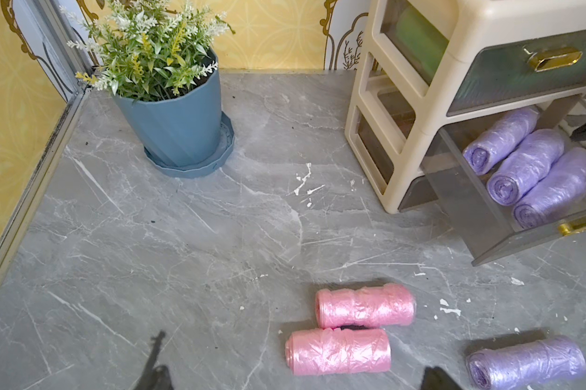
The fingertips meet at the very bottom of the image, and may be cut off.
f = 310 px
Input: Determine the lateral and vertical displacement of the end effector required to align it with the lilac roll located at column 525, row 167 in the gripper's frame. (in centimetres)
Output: right: 23.4cm, down: 2.1cm
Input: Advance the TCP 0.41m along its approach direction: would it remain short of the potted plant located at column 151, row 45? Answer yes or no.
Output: no
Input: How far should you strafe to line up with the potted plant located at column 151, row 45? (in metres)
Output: left: 0.143m
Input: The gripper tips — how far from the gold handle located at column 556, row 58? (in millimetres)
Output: about 338mm
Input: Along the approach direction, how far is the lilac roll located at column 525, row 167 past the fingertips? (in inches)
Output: about 9.3in
